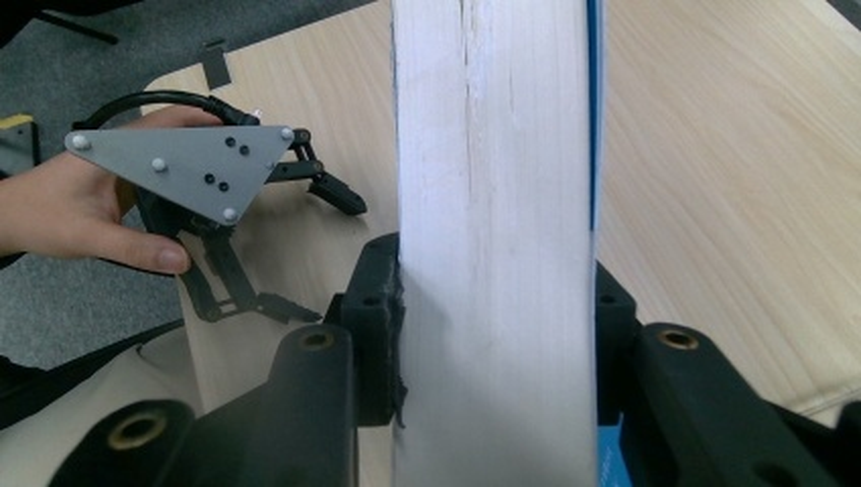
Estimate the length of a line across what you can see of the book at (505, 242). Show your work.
Actual size ~ 3.4 cm
Endpoints: (401, 244), (593, 242)
Size in the image = sqrt((593 - 401)**2 + (244 - 242)**2) = 192 px
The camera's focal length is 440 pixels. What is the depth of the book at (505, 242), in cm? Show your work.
Depth = focal length * actual size / size in the image = 440 * 3.4 / 192 = 7.8 cm
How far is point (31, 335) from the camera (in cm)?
100.6
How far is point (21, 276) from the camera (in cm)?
105.9
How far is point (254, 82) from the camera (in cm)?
39.5
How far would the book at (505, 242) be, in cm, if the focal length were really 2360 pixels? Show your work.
Depth = focal length * actual size / size in the image = 2360 * 3.4 / 192 = 41.8 cm
